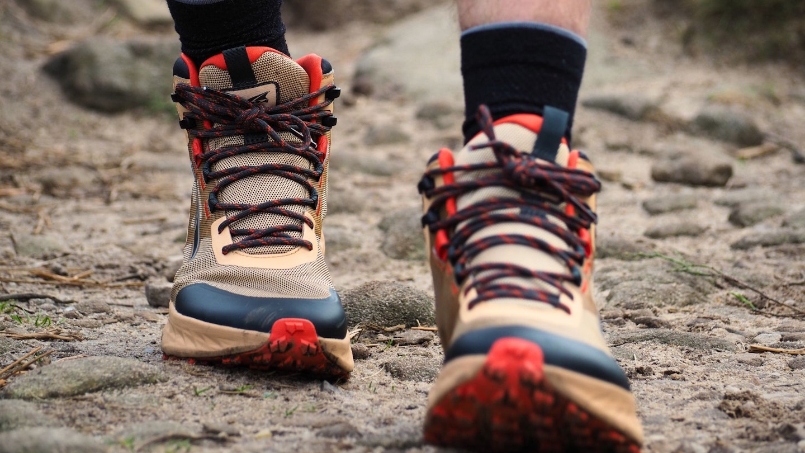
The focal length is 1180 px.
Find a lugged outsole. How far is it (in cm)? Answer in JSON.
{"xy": [517, 410], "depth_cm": 55.9}
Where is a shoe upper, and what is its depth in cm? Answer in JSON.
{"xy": [256, 188], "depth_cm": 75.5}
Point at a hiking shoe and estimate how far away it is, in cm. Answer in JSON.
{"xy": [520, 297], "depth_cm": 61.0}
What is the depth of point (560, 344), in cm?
57.9
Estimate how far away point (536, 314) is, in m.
0.603
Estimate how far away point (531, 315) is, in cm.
60.1
